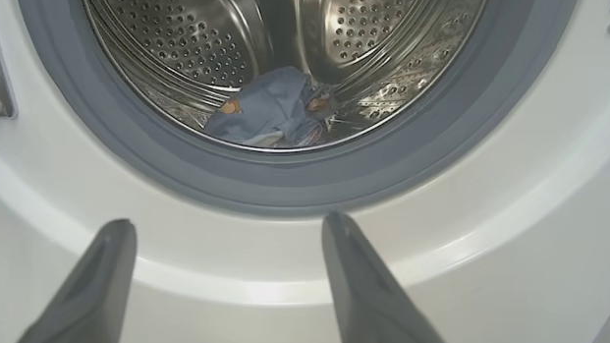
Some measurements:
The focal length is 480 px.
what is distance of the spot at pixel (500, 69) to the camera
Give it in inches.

13.2 inches

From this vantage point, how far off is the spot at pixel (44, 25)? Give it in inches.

11.0 inches

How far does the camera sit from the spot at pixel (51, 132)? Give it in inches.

12.6 inches

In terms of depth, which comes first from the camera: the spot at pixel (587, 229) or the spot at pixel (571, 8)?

the spot at pixel (571, 8)

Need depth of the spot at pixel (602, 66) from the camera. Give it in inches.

13.5 inches

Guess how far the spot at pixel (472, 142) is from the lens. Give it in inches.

14.3 inches

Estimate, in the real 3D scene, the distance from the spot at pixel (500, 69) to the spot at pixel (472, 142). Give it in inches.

2.2 inches

